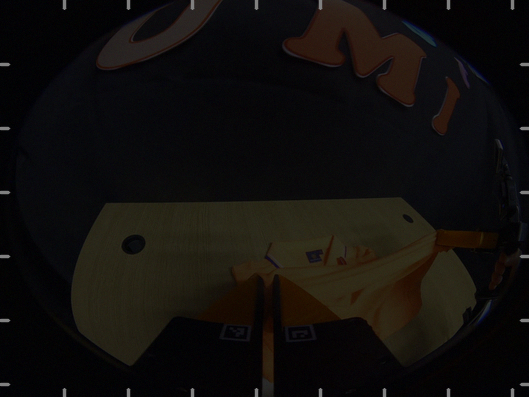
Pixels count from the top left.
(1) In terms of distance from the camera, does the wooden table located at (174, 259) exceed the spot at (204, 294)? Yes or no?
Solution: yes
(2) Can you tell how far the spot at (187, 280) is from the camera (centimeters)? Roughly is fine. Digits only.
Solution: 24
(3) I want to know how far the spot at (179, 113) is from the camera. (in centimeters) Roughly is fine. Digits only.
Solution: 25
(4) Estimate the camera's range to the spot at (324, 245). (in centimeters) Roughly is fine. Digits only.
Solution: 34
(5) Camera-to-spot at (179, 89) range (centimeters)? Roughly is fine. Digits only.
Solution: 22
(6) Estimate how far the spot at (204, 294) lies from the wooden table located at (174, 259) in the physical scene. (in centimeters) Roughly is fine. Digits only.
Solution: 9
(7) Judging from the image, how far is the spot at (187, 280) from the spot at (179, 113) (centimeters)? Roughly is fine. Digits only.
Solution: 32
